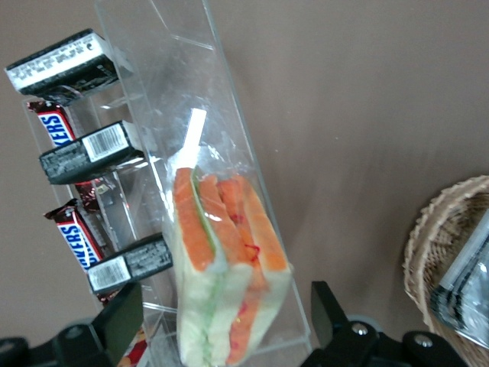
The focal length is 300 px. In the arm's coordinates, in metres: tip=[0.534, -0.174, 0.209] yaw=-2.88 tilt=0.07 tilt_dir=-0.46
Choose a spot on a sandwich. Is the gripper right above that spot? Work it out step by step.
Sandwich: at (228, 276)
Spot straight below the gripper: (229, 285)
Error right in the picture ≈ 0.005 m
Error up in the picture ≈ 0.019 m
Picture right, in the arm's axes = (cos(yaw), sin(yaw)) = (cos(-2.88), sin(-2.88)) = (-0.966, -0.259)
Picture up, in the arm's axes = (-sin(yaw), cos(yaw)) = (0.259, -0.966)
Move = error right × picture right + error up × picture up = 0.005 × (-0.966, -0.259) + 0.019 × (0.259, -0.966) = (0.000, -0.020) m
Goal = tip + move = (0.534, -0.174) + (0.000, -0.020) = (0.534, -0.194) m
Distance to move = √(0.000² + (-0.020)²) = 0.02000 m
Lined up (within 0.02 m)? 0.02000 ≥ 0.02, so no
